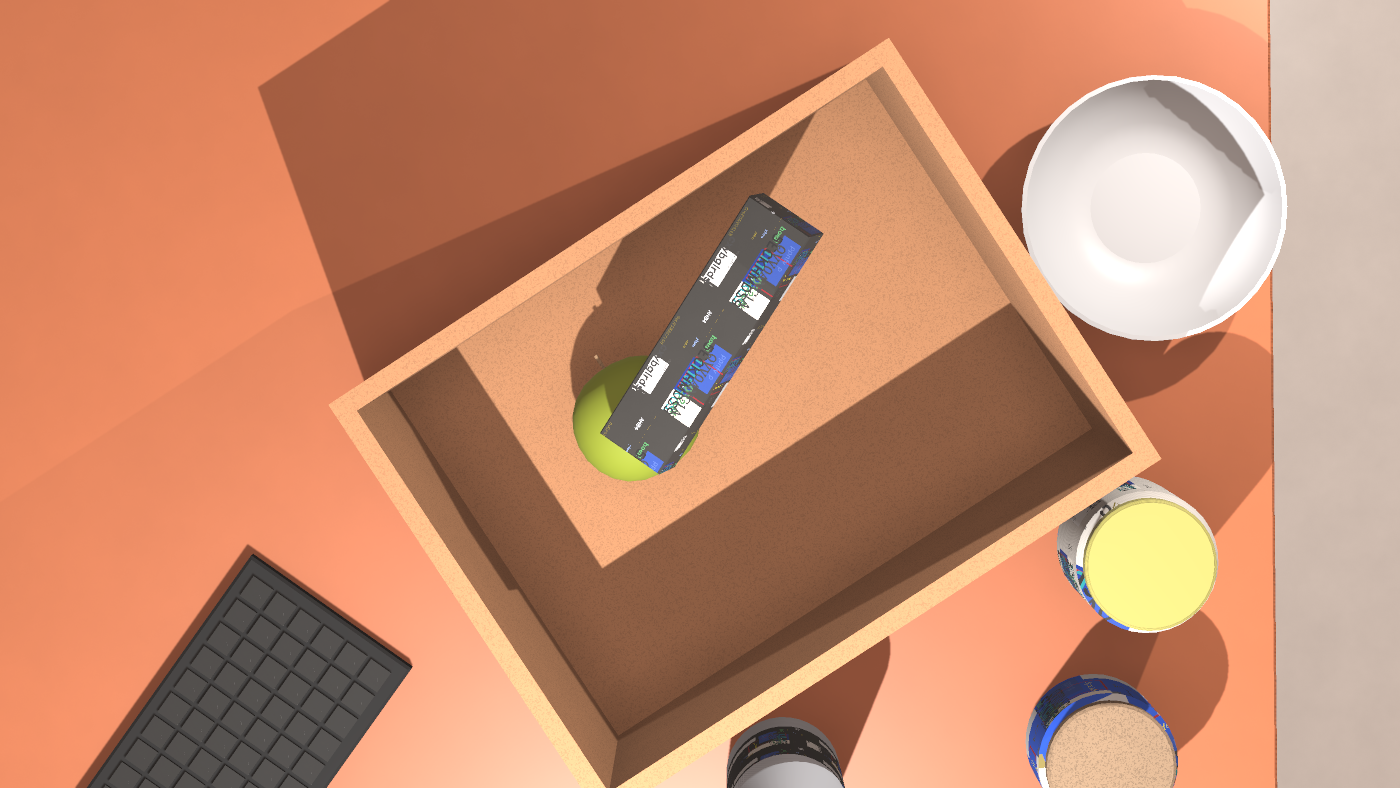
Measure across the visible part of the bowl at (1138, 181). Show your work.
True size ≈ 17.1 cm
Endpoints: (1083, 96), (1227, 317)
Apparent size = √((1227 - 1083)² + (317 - 96)²) = 264 px
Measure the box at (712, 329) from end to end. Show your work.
True size ≈ 18.3 cm
Endpoints: (633, 455), (789, 210)
Apparent size = √((789 - 633)² + (455 - 210)²) = 290 px
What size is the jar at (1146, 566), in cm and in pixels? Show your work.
True size ≈ 9.2 cm
Endpoints: (1101, 498), (1183, 621)
Apparent size = √((1183 - 1101)² + (621 - 498)²) = 148 px
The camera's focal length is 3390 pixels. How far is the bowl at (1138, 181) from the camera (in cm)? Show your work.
Distance = focal length × true size / apparent size = 3390 × 17.1 / 264 = 219.6 cm
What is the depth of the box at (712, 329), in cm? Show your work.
Distance = focal length × true size / apparent size = 3390 × 18.3 / 290 = 213.9 cm
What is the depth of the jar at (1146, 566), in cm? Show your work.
Distance = focal length × true size / apparent size = 3390 × 9.2 / 148 = 210.7 cm
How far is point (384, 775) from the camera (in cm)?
226.5
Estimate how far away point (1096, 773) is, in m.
2.149
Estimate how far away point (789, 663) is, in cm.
208.6
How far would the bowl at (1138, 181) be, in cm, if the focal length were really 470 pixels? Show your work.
Distance = focal length × true size / apparent size = 470 × 17.1 / 264 = 30.4 cm
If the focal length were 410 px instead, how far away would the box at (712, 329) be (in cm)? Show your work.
Distance = focal length × true size / apparent size = 410 × 18.3 / 290 = 25.9 cm
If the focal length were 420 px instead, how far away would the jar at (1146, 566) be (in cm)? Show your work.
Distance = focal length × true size / apparent size = 420 × 9.2 / 148 = 26.1 cm
